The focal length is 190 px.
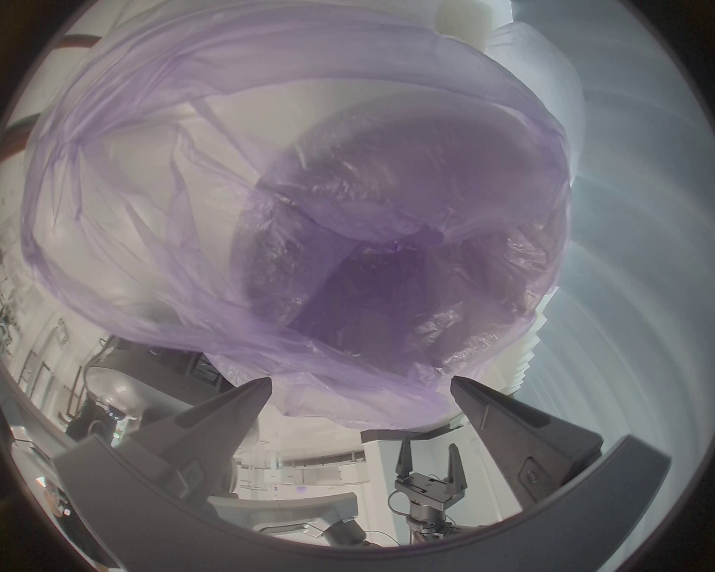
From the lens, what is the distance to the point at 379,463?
1012mm
